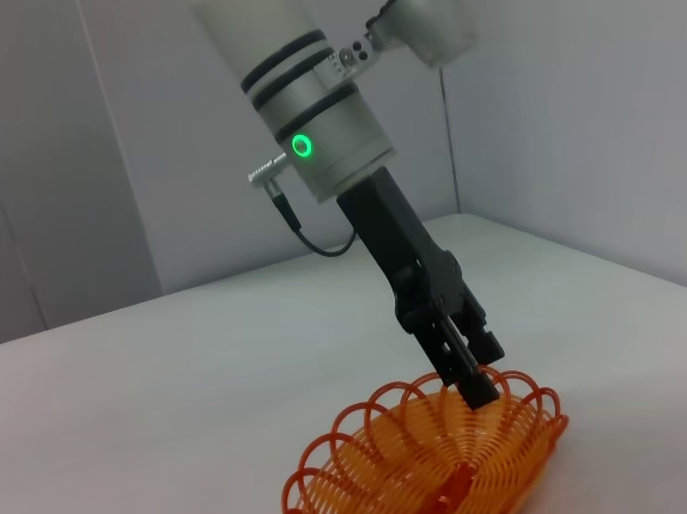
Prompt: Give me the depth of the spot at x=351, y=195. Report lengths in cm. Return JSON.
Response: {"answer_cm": 36.6}

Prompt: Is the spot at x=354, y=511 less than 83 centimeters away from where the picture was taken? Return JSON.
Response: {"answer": true}

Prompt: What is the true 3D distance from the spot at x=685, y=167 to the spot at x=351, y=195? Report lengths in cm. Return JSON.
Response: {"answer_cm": 34.6}

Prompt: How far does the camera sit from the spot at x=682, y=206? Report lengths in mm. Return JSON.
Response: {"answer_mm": 594}

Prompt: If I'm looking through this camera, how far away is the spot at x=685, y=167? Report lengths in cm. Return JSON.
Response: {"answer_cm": 57.8}

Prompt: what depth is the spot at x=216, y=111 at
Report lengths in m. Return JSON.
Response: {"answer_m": 0.826}

